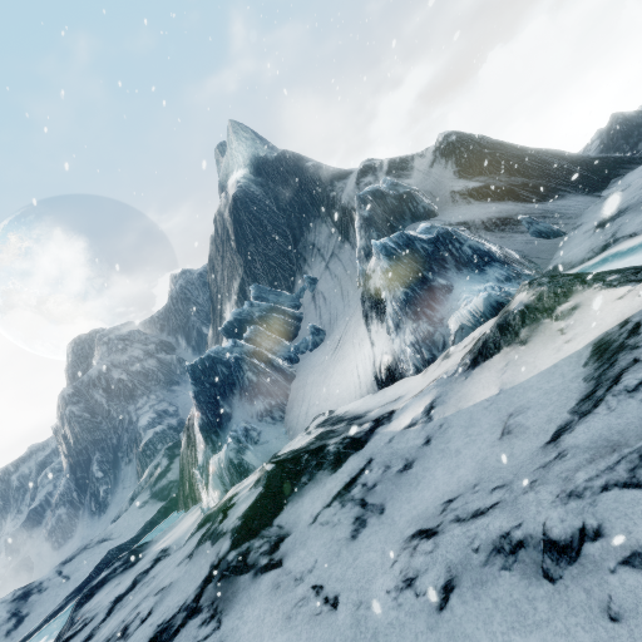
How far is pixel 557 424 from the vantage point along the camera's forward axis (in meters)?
5.92

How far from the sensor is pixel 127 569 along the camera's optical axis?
66.9ft

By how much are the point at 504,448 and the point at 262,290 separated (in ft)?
106

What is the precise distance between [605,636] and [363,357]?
56.3 feet

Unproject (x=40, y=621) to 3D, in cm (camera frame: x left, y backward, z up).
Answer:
(1951, -2864, -2096)

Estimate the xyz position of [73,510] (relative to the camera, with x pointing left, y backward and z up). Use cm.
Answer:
(3477, -5782, -2676)

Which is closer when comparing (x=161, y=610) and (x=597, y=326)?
(x=597, y=326)

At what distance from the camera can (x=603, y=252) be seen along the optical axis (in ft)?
45.5

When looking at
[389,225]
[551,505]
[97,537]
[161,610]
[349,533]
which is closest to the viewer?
[551,505]

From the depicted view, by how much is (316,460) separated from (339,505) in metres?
2.87

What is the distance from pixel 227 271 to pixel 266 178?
41.6 feet

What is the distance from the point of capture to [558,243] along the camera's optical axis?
19226 millimetres

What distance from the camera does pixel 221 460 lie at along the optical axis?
20.5 meters

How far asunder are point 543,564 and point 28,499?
95.8 metres

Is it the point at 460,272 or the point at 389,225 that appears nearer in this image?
the point at 460,272

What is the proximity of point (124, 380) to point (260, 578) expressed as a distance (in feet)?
211

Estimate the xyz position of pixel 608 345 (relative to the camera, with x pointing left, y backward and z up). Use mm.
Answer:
(-4908, -6606, -416)

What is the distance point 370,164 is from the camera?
37302 millimetres

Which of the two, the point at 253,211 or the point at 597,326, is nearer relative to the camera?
the point at 597,326

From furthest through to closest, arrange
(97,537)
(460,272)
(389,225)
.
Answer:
(97,537), (389,225), (460,272)

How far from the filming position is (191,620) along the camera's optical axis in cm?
821

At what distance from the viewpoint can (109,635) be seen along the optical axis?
10618 mm

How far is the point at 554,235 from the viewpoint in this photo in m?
19.8
